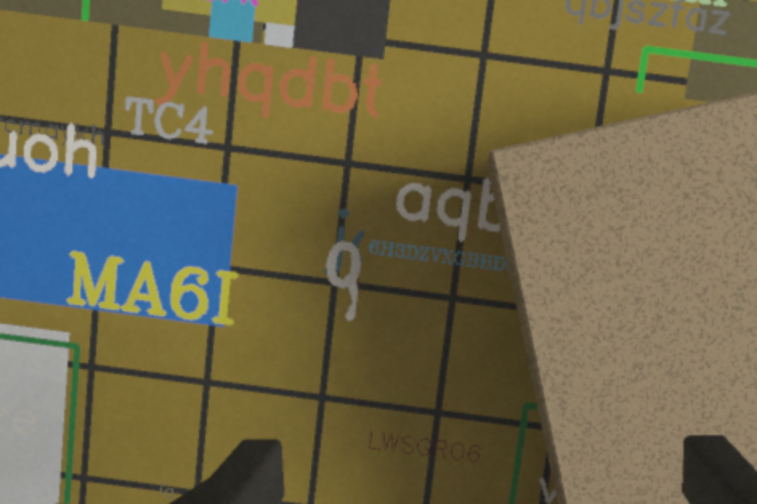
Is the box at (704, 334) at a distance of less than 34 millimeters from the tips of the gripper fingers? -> nope
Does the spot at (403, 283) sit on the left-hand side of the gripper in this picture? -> yep
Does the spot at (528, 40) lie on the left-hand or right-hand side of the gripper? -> right
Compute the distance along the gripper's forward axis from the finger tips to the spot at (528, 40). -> 10.0 centimeters
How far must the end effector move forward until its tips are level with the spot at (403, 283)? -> 9.7 centimeters
